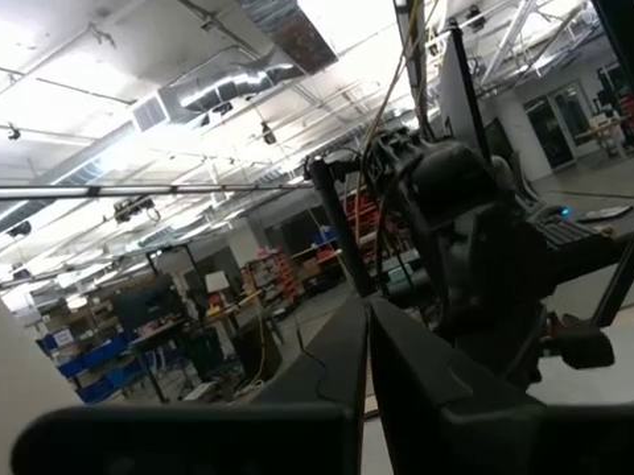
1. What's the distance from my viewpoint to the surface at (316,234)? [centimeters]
Roughly 541.7 cm.
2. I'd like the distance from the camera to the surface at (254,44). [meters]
Roughly 3.696 m.
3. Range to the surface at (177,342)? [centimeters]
Roughly 480.9 cm.
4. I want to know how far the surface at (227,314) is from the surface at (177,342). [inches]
Roughly 25.0 in.
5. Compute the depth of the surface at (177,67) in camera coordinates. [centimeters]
Roughly 362.4 cm.
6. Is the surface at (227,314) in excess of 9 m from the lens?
Nope.
